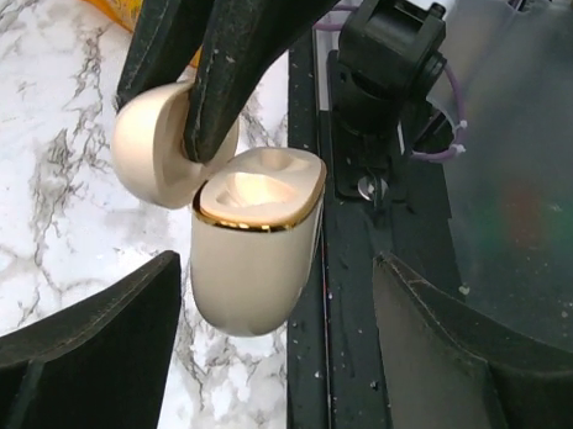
- What is the depth value of the spot at column 398, row 418 in inches? Digits only.
= 4.5
- Estimate the camera's range to the spot at column 89, row 132. [inches] Digits only.
= 17.6
- Estimate the depth separation of the spot at column 313, row 308 relative to the spot at column 188, row 81. [inches] Digits only.
= 11.8
- Which would the camera see as farther away: the spot at column 397, row 176 or the spot at column 329, row 322?
= spot at column 397, row 176
- For this image, determine the depth of the spot at column 150, row 308. [inches] Digits only.
= 4.7
